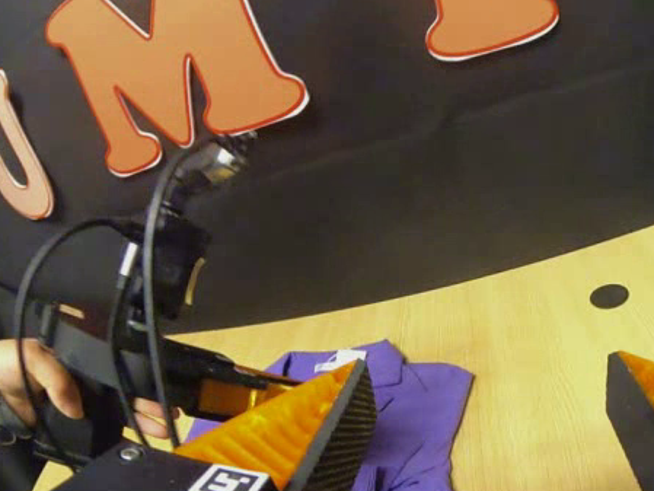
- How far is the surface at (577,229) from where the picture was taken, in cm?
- About 63 centimetres.
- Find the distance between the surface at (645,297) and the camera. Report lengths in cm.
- It's roughly 50 centimetres from the lens.
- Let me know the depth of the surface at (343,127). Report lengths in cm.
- Around 57 centimetres.
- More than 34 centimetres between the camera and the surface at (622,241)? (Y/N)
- Y.
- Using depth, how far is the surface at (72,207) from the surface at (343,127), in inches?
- roughly 21 inches
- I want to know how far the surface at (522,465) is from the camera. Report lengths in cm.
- Somewhere near 39 centimetres.
